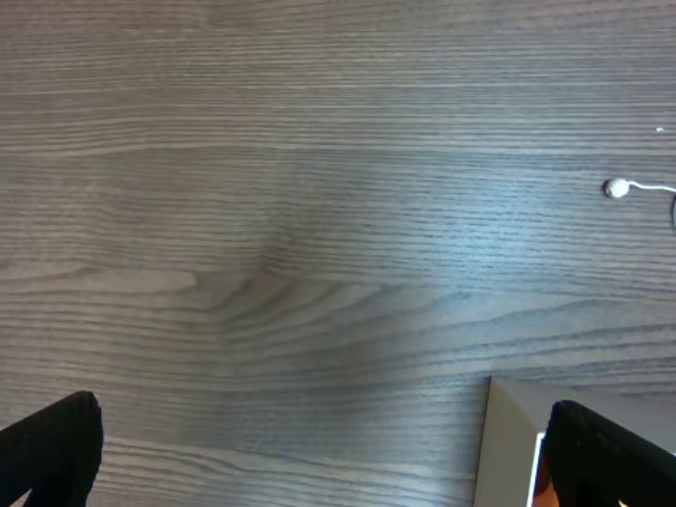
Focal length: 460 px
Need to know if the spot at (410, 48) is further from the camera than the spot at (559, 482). Yes
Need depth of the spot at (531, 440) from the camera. 21.4 centimetres
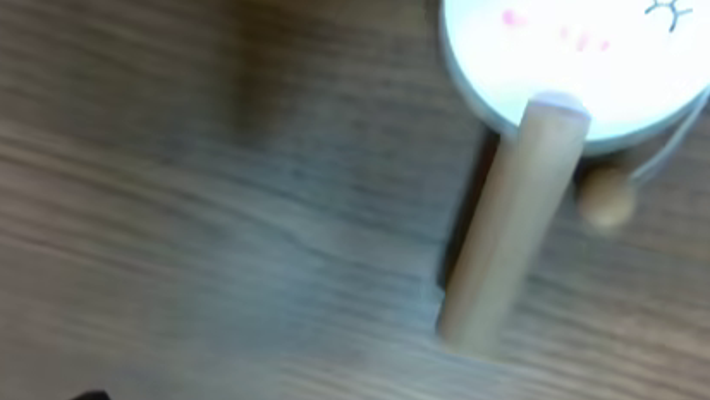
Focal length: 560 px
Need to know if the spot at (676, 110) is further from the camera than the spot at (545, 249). No
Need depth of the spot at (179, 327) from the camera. 15.8 centimetres
